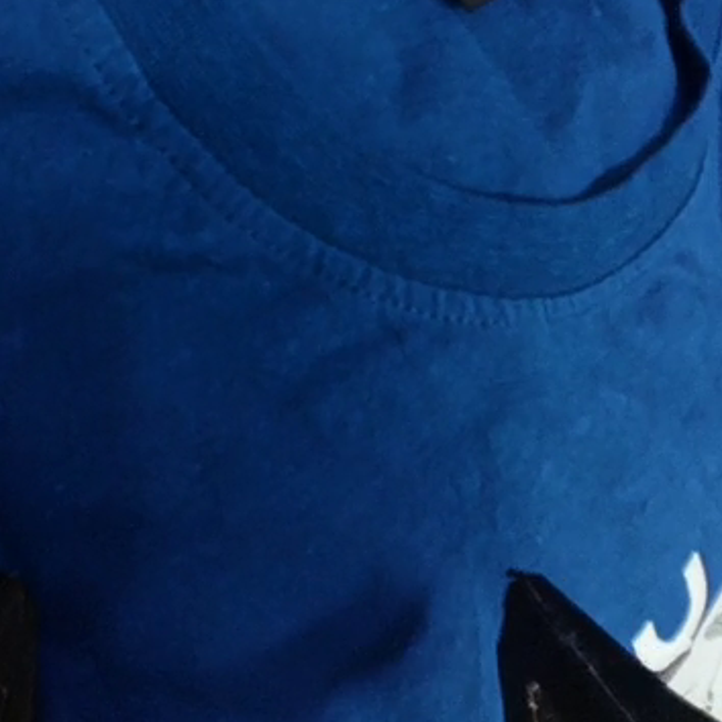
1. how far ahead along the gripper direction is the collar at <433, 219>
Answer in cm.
About 4.9 centimetres.
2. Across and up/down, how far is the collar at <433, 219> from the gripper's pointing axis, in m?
0.029 metres right, 0.043 metres up.
